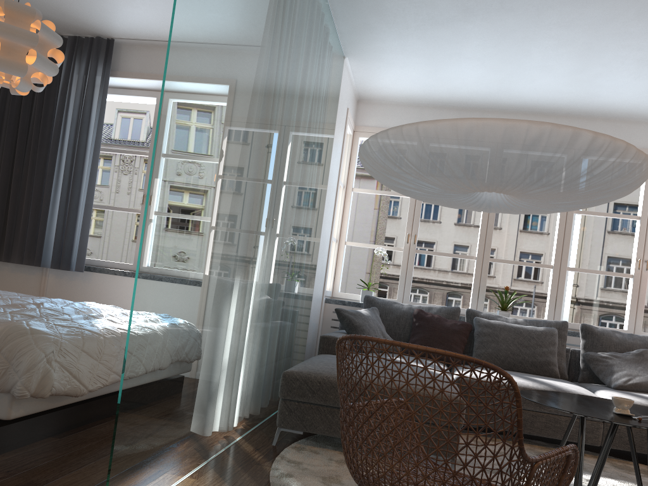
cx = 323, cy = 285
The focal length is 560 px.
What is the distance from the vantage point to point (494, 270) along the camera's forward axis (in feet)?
189

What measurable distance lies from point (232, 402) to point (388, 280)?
197ft

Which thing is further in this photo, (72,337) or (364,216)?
(364,216)

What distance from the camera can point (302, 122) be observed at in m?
3.48

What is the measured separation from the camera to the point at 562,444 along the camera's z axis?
2.70m

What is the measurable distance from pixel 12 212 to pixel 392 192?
342 cm

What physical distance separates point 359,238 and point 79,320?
200ft

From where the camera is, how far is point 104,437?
2.72 metres

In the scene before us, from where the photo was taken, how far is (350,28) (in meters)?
4.09

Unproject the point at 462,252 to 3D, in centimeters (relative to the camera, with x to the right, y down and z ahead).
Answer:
(1469, -341, 5917)

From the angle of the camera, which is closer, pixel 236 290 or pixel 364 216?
pixel 236 290

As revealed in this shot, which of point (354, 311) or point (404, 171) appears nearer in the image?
point (404, 171)

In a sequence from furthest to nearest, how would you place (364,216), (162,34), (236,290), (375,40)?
(364,216) > (162,34) > (375,40) > (236,290)

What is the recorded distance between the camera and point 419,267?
61184 millimetres

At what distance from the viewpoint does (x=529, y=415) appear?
3679 millimetres

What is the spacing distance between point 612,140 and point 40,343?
8.25 feet

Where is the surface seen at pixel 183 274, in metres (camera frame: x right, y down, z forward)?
(-0.51, -0.04, 2.05)

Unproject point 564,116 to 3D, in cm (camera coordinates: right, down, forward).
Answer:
(223, -156, 519)

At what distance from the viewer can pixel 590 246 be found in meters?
51.0

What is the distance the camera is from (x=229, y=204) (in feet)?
7.94

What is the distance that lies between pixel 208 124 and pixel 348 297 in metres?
3.49

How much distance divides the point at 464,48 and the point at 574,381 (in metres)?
2.75

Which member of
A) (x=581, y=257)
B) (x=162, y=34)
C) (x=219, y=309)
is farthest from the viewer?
(x=581, y=257)
